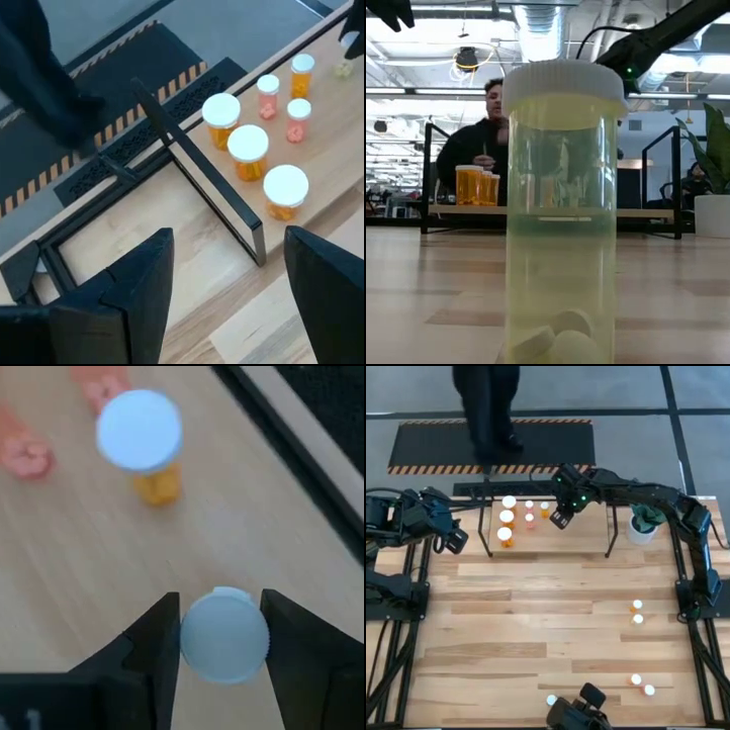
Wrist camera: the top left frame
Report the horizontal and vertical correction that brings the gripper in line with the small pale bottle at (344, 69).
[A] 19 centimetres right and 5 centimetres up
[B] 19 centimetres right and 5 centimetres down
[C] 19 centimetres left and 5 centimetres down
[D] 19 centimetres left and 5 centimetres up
A

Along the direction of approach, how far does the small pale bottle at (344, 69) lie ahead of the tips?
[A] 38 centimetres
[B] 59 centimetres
A

